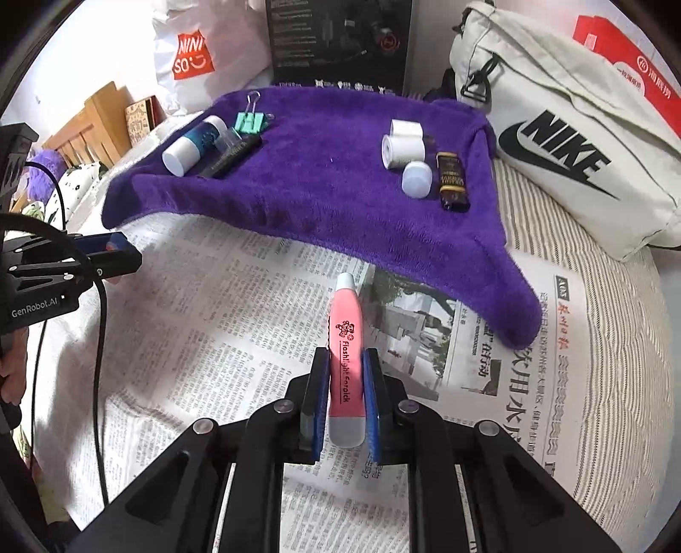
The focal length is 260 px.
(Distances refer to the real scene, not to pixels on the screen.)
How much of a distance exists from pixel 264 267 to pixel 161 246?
0.10m

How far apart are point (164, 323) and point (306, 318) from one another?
3.98 inches

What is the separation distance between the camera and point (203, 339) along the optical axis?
0.14m

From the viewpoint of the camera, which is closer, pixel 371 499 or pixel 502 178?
pixel 371 499

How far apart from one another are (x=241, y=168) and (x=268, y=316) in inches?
6.19

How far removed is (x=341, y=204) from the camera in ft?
0.47

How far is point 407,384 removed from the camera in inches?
5.16

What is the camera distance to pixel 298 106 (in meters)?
0.27

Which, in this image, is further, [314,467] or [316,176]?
[316,176]

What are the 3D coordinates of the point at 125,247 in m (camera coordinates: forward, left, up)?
(0.134, 0.156, 0.030)

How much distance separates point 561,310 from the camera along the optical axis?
0.14 meters

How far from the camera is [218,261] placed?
171 mm

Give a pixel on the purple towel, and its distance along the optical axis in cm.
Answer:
(324, 200), 14.4 cm

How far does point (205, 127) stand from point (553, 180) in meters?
0.37

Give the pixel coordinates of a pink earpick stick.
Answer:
[346, 323]

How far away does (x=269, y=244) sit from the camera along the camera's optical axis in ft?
0.58

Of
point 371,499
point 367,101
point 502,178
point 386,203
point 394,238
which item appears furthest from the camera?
point 367,101

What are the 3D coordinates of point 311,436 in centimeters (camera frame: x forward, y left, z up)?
(6.6, 1.0, -4.2)

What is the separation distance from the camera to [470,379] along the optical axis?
131 mm
